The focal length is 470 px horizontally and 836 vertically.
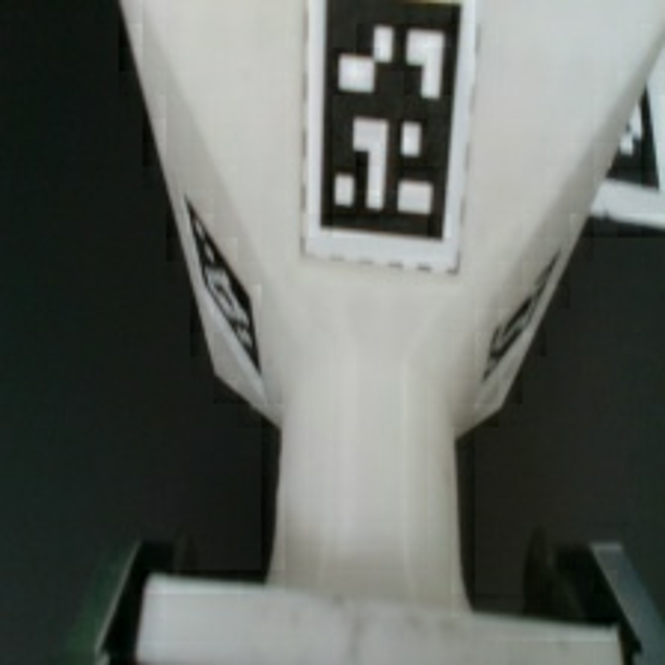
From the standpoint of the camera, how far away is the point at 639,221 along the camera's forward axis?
8.77 inches

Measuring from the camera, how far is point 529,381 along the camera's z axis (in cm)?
20.9

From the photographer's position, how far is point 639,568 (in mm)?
197

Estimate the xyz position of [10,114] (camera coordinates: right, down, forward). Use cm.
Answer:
(-15.1, -5.5, 21.6)

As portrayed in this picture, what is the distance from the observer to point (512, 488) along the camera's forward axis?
0.200 m

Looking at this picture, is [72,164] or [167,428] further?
[72,164]

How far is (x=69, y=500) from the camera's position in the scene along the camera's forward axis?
0.608 feet

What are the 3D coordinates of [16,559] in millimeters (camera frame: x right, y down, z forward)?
(-123, 50, 180)

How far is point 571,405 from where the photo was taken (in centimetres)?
20.9

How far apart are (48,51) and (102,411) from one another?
10.7cm

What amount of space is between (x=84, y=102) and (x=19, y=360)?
73 millimetres

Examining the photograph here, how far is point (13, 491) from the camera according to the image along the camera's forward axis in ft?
0.605

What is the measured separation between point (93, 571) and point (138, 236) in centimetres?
8.1

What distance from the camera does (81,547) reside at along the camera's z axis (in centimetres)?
18.2

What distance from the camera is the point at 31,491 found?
0.607ft

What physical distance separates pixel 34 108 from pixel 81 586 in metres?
0.126

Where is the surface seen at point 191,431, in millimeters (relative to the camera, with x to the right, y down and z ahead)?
(-60, 24, 193)

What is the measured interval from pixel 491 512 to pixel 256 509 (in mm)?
97

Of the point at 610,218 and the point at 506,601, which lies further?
the point at 610,218
